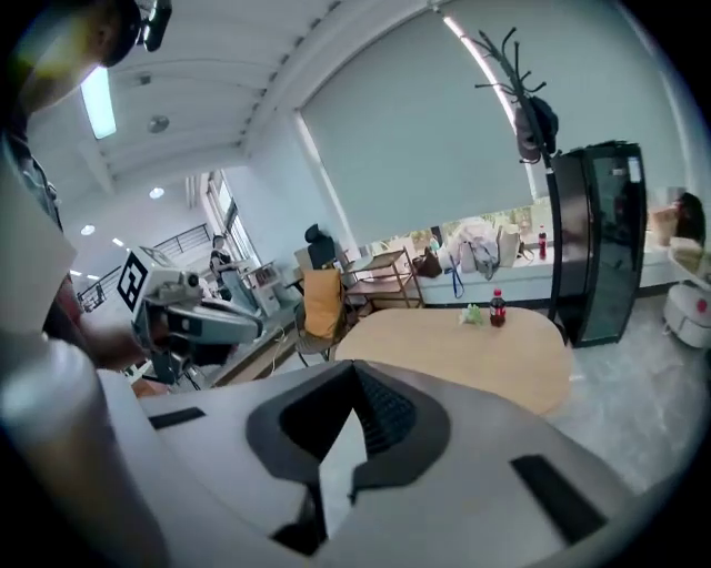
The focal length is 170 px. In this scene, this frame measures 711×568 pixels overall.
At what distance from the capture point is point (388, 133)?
115.5cm

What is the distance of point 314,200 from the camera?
5.621ft

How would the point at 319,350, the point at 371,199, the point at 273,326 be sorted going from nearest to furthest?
1. the point at 319,350
2. the point at 371,199
3. the point at 273,326

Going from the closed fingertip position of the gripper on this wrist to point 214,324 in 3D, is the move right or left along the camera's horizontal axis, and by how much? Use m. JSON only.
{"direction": "left", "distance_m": 0.140}

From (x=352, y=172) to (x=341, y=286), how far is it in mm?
1214

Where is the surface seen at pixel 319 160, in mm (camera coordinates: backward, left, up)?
(-1651, 425, 1374)

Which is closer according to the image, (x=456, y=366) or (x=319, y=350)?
(x=456, y=366)

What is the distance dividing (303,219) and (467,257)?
1.801 meters

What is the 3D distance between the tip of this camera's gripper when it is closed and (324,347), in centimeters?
102.6

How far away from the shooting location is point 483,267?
1038mm

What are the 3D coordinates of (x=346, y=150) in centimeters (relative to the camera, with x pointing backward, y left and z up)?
(-144.6, 10.7, 132.0)

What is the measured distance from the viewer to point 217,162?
1.652 meters

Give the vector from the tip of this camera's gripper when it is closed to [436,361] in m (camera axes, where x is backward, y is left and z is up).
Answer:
(-0.458, -0.307, -0.253)

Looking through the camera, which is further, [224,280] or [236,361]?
[224,280]

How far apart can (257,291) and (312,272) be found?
1554 mm

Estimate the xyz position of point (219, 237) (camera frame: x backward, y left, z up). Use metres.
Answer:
(-2.426, 2.419, 0.750)

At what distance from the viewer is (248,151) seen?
6.297ft

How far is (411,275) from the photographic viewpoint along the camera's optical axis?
136.1 centimetres

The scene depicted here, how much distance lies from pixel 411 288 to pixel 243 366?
203.6 centimetres

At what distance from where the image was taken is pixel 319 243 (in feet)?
6.016

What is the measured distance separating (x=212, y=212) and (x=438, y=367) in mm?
8003

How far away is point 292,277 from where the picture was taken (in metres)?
2.726

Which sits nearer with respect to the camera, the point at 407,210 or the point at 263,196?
the point at 407,210

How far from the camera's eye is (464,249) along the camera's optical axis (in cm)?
111.0

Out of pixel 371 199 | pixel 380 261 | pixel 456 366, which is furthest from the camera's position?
pixel 371 199

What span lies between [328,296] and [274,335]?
130.9 cm

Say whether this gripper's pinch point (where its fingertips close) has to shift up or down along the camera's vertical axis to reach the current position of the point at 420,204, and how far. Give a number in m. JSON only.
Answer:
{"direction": "up", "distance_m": 0.714}
